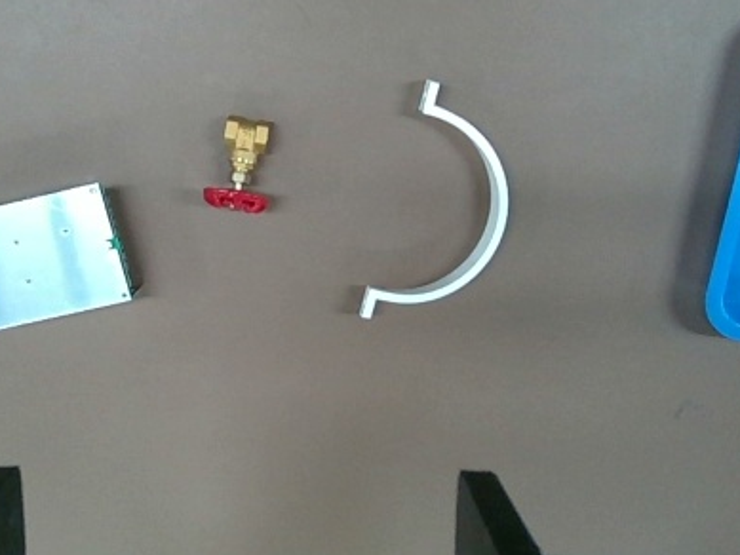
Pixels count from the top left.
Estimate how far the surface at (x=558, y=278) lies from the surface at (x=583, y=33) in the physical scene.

20.2 cm

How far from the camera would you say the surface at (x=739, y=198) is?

61.0 cm

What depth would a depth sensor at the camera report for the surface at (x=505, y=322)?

65.4 cm

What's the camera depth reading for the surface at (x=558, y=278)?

64.8 cm

